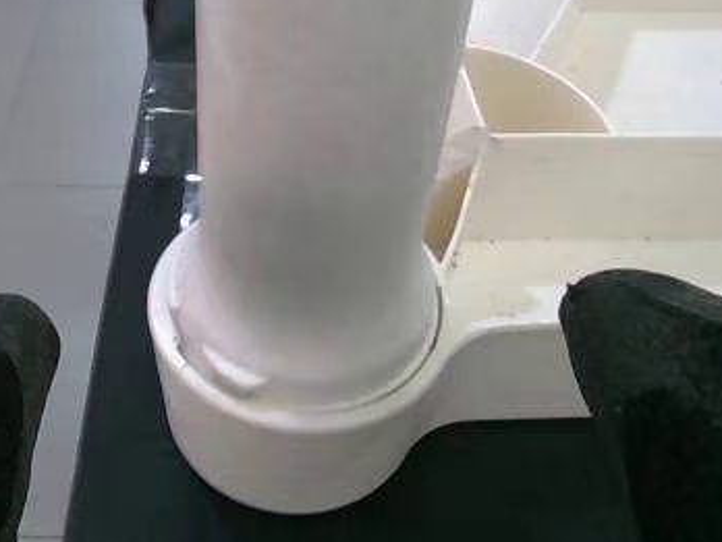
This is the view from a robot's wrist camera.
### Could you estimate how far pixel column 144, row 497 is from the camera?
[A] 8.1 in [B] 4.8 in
A

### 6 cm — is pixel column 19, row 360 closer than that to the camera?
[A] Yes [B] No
B

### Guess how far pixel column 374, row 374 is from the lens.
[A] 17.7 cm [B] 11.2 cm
A

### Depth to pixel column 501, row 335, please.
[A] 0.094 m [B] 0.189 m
B

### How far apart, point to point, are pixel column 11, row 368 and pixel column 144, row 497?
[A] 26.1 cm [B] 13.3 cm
B

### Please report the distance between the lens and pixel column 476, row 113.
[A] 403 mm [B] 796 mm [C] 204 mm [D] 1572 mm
C

